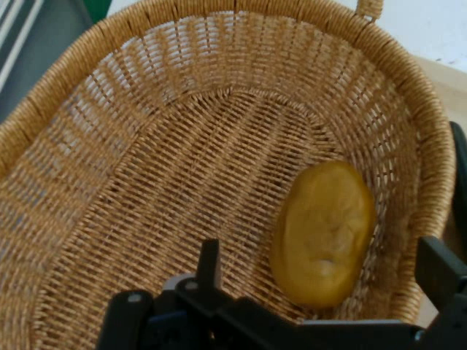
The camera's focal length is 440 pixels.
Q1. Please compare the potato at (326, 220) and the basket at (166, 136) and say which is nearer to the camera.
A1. potato

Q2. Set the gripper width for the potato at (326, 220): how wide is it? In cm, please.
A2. 5.2

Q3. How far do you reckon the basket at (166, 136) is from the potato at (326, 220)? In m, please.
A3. 0.157

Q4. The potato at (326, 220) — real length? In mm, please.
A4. 90

